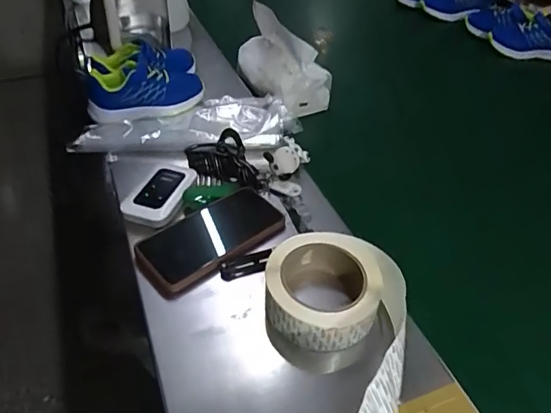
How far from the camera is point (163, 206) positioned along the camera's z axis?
54.5 cm

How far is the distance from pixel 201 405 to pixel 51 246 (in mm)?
1650

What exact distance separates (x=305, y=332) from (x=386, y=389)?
4.46 inches

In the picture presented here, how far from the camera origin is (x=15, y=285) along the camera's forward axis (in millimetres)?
1824

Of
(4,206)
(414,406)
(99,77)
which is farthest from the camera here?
(4,206)

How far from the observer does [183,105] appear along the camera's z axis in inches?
28.41

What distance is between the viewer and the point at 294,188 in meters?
0.595

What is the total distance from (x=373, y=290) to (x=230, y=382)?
0.505ft

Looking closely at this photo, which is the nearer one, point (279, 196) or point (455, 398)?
point (455, 398)

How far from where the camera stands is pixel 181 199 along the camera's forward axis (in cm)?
56.9

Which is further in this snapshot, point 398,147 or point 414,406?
point 398,147

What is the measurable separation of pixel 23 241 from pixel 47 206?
0.512 ft

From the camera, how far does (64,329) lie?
1.836 meters

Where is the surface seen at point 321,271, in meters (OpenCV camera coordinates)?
(0.049, 0.069, 0.507)

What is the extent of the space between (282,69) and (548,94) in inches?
22.82

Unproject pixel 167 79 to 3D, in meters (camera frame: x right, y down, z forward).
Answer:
(-0.163, -0.191, 0.710)

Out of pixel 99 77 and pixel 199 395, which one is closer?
pixel 199 395

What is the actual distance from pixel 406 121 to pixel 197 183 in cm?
60.8

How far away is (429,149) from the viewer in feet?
3.436

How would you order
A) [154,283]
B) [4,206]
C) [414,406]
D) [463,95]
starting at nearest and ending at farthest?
1. [414,406]
2. [154,283]
3. [463,95]
4. [4,206]

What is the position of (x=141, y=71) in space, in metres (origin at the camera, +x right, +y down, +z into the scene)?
(-0.195, -0.196, 0.687)

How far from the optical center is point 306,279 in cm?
51.0

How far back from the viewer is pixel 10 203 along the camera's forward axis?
1830 millimetres
